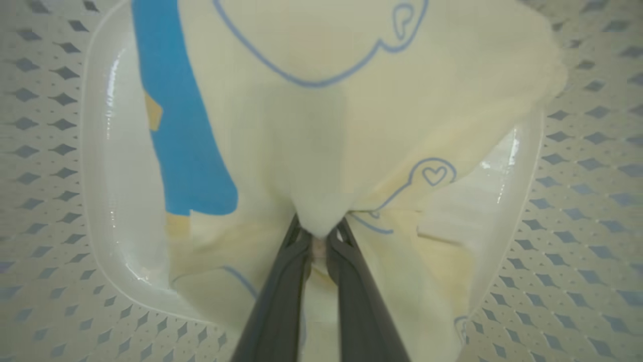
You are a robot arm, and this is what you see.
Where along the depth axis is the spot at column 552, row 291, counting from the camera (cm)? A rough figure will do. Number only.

11

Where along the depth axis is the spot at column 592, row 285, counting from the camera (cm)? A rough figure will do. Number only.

9

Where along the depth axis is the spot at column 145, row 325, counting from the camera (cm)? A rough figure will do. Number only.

12

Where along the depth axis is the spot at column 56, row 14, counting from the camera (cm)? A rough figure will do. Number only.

10

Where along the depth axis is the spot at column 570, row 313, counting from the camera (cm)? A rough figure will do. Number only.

10

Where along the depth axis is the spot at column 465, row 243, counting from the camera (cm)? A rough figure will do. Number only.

13

